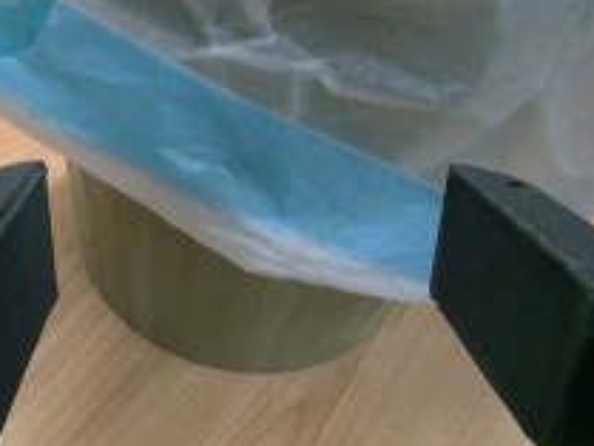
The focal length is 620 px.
<question>Is point <549, 288> nearer the camera than the round olive-green bin at <234, 296>, or is it the reverse?
Options: the round olive-green bin at <234, 296> | point <549, 288></question>
<answer>point <549, 288></answer>
<question>Tell me the distance between the camera and point <510, 308>.
Options: 3.7 inches | 2.0 inches | 12.7 inches | 6.8 inches</question>
<answer>3.7 inches</answer>
<question>Which of point <453, 305> and point <63, 228> is at the greater distance from the camera?
Options: point <453, 305> | point <63, 228></question>
<answer>point <63, 228></answer>
